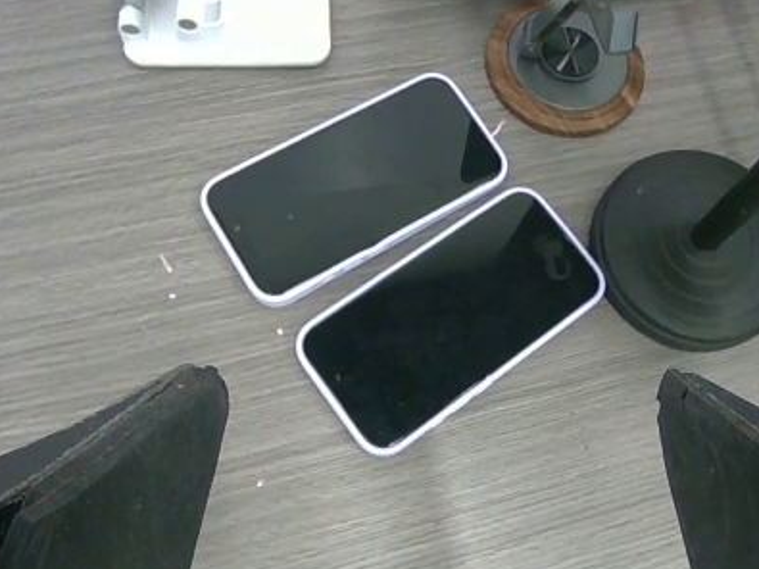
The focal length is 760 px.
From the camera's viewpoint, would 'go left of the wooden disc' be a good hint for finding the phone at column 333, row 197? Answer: yes
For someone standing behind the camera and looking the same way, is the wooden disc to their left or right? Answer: right
